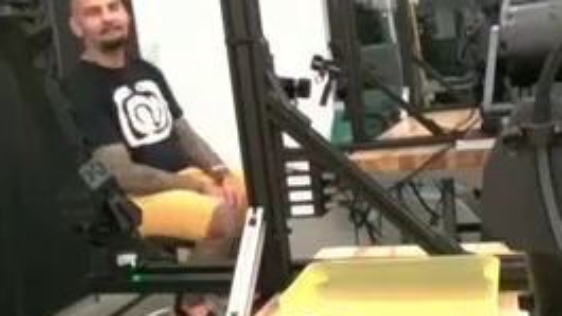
quick q: the spot at pixel x=516, y=143 farther from cam than the spot at pixel x=310, y=1? Return a boolean.

False

What's the depth of the spot at pixel x=527, y=236 in this frame? Report lengths in m. Round it.

I'd estimate 0.3 metres.

how far apart the spot at pixel x=34, y=278 and the spot at pixel x=310, y=1
Report lengths in m. Round it.

roughly 2.2 metres

Could you estimate how far the spot at pixel x=556, y=5 is from the camera? Report lengths in m. Round it.

Estimated at 0.4 metres.

Guess how far the spot at pixel x=34, y=278 is from the lens. Report lengths in m. Round it.

That's 3.4 metres.

Guess how far the spot at pixel x=73, y=264 is from the lens. Report lengths in m. Round it.

Close to 3.6 metres.

How far does the spot at pixel x=62, y=272 lie from the point of view of this shot? Report lengths in m. Round it.

Maybe 3.6 metres.

